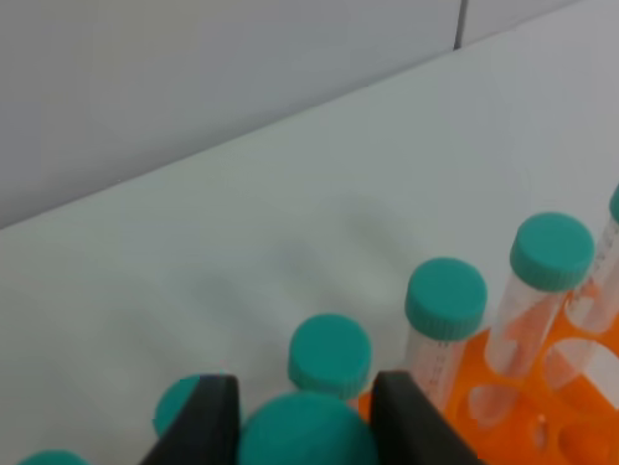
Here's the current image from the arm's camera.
Prompt: Work out how far the point at (419, 342) is from the point at (180, 437). Measure in inches.
Response: 4.4

Prompt: depth from camera for the point at (180, 437)
Measure in inches.
Response: 3.8

Prompt: Compute the depth of the point at (419, 342) in camera coordinates. Measure in inches.
Response: 7.9

